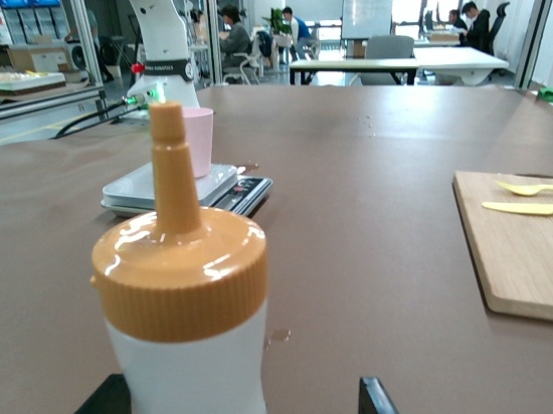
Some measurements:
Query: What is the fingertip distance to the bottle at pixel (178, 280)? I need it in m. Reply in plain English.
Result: Measured at the fingertips, my distance to the bottle at pixel (178, 280) is 0.086 m.
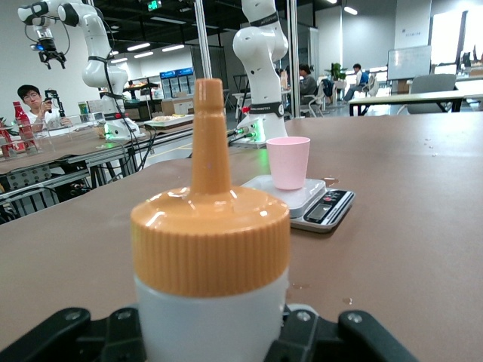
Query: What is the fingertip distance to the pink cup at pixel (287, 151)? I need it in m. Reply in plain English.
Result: Measured at the fingertips, my distance to the pink cup at pixel (287, 151) is 0.345 m.
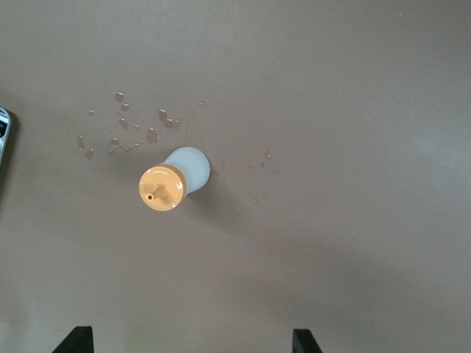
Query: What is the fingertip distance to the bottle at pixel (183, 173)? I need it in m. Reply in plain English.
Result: Measured at the fingertips, my distance to the bottle at pixel (183, 173) is 0.278 m.
